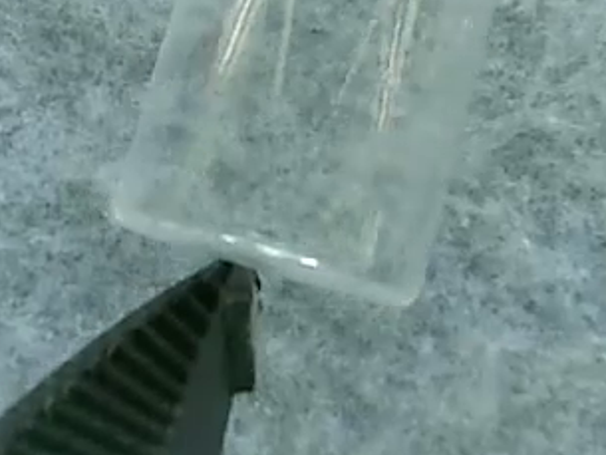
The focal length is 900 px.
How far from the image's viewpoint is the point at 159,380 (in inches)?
4.16

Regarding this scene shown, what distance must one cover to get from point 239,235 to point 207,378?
0.101 feet

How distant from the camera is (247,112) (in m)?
0.140

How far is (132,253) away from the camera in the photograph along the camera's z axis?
14.0 centimetres

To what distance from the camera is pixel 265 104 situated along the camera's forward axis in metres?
0.140

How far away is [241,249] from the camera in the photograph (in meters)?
0.139

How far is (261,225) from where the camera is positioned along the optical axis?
0.457 feet

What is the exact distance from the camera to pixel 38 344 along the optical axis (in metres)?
0.140

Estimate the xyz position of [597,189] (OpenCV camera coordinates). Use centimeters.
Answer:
(4.4, -0.6, 13.7)

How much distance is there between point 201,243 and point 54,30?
0.042m

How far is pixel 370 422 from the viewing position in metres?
0.138

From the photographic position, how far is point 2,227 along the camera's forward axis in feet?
0.462

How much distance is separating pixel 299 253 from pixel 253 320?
0.059ft

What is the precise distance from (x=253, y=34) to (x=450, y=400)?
2.50 inches

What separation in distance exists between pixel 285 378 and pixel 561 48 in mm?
66

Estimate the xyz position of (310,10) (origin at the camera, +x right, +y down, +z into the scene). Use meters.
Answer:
(0.001, -0.034, 0.140)

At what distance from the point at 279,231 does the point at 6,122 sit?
47mm

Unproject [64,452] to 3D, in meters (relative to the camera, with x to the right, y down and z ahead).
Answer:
(-0.024, 0.022, 0.092)
